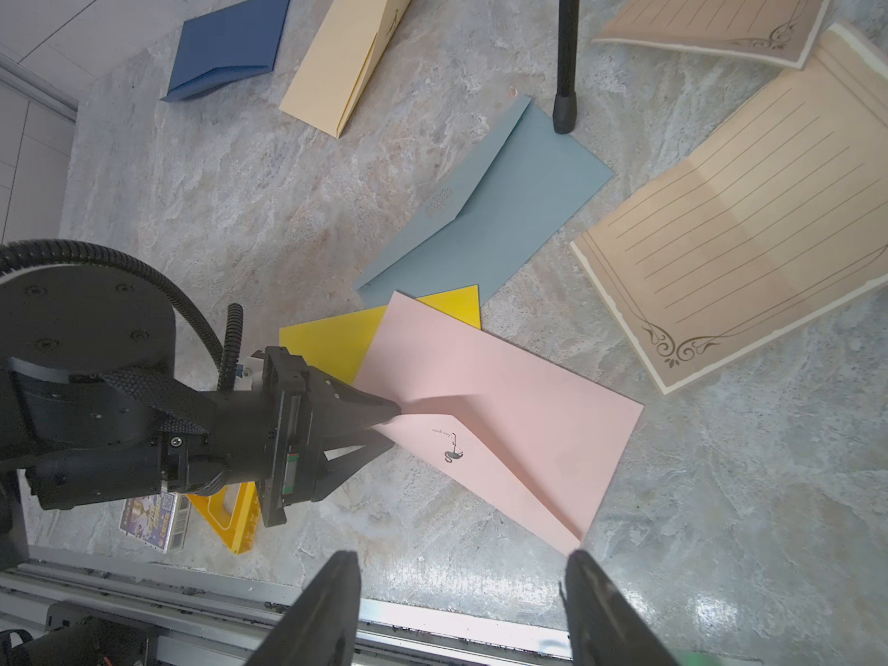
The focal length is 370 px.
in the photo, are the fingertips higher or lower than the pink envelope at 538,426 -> Lower.
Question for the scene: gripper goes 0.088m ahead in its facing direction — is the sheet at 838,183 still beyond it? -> Yes.
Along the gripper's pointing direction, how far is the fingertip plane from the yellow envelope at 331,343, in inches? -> 10.5in.
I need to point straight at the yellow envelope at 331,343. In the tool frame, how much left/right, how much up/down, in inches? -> Left: 5.0in, down: 2.6in.
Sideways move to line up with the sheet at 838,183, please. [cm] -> Right: 23.4cm.
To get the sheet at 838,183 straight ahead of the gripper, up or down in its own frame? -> Up.
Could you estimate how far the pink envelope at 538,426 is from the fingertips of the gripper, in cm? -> 19.5cm.
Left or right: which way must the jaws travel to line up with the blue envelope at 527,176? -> Right.
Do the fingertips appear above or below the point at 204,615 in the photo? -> Above.
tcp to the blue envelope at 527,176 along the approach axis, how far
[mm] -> 280mm.
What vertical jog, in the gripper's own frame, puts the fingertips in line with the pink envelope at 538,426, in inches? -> Down: 3.3in.
